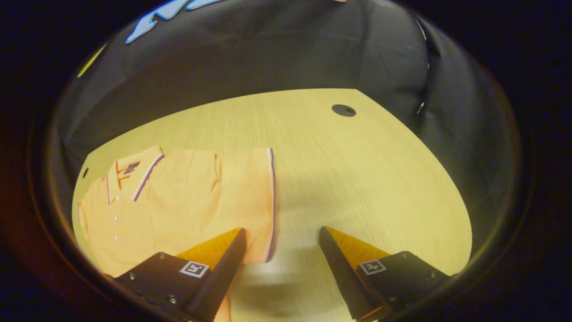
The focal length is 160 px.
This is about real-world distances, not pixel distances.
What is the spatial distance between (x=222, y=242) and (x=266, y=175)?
0.336 feet

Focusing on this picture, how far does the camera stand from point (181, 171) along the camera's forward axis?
18.7 centimetres

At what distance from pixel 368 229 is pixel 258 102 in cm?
35.6

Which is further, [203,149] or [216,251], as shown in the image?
[203,149]

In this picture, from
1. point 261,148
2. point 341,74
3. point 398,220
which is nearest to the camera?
point 398,220

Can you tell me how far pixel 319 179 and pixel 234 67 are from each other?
0.37m

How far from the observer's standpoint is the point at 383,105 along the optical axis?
435 mm

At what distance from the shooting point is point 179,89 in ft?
0.99

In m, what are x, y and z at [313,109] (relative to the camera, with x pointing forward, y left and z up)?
(0.310, -0.058, 0.123)

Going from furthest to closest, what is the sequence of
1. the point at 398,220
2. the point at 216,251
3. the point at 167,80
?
the point at 167,80, the point at 398,220, the point at 216,251

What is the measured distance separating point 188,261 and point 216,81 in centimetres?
42.7

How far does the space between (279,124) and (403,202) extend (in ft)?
0.79

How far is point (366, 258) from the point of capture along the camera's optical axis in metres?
0.07

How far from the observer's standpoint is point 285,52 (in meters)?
0.31

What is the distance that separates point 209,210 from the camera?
0.15 meters

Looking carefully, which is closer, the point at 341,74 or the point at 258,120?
the point at 258,120

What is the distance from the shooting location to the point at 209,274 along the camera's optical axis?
0.06 metres

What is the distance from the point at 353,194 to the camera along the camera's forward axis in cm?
16.1

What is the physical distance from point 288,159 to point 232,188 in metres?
0.08

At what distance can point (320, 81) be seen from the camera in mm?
413

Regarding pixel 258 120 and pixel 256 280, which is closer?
pixel 256 280

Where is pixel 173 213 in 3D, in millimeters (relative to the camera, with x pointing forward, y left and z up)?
(139, 134, -70)

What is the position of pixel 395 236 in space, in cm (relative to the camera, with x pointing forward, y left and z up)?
(12.0, -12.2, -9.3)
